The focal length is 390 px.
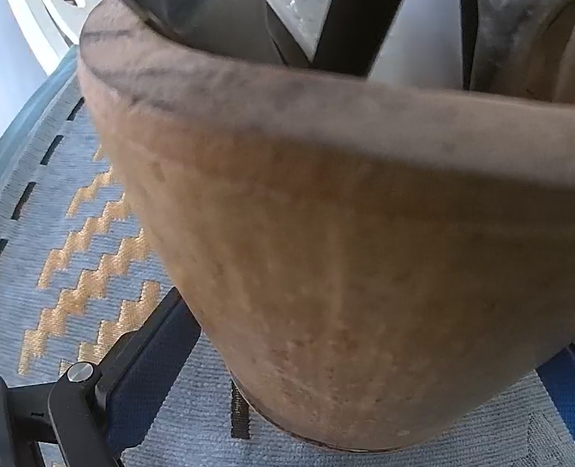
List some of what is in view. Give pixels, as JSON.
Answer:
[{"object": "wooden utensil holder", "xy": [390, 239]}]

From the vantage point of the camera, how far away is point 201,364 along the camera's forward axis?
0.13m

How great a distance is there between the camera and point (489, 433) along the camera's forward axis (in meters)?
0.11

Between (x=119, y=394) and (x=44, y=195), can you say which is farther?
(x=44, y=195)

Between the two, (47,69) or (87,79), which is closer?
(87,79)

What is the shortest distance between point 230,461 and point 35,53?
47.2 cm

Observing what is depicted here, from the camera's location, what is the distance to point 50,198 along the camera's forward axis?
0.588ft

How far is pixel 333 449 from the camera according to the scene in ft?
0.35

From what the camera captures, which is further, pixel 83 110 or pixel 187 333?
pixel 83 110

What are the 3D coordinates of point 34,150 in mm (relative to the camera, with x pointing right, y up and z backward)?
(-161, 44, -200)

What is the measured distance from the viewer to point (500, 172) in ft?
0.09

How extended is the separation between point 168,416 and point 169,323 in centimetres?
4.7

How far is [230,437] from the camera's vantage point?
0.11 meters

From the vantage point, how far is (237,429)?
0.12 meters

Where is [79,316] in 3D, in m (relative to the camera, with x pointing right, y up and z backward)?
(-0.087, -0.036, -0.140)

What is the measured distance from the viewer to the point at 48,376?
0.403ft

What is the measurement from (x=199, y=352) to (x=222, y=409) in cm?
2.3

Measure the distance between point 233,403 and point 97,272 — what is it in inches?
3.17
